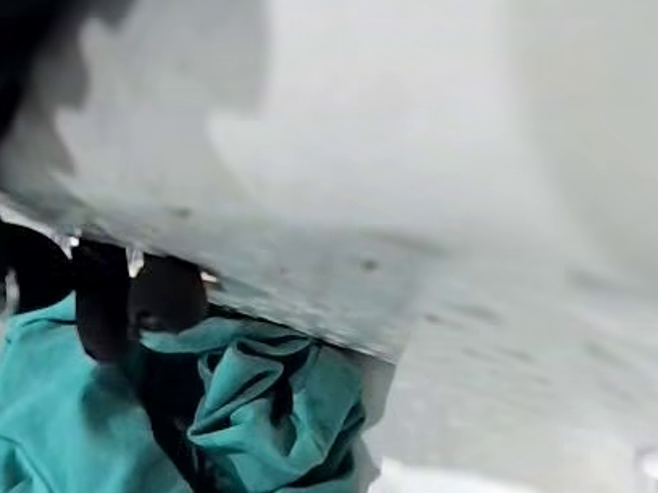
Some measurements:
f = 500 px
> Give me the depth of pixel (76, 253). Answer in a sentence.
Along the camera's viewing axis, pixel (76, 253) is 12.8 centimeters out.
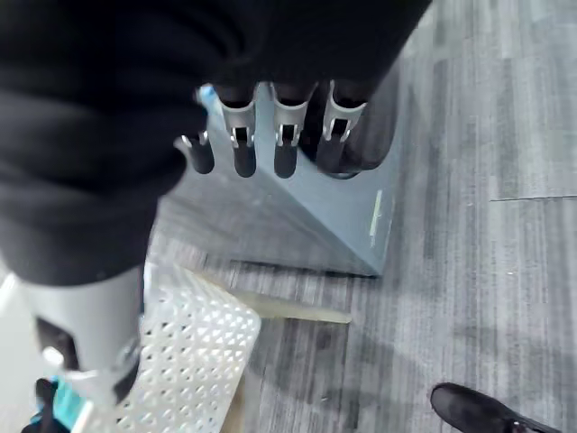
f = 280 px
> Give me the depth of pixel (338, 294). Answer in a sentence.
Along the camera's viewing axis, pixel (338, 294) is 74.5 centimeters out.
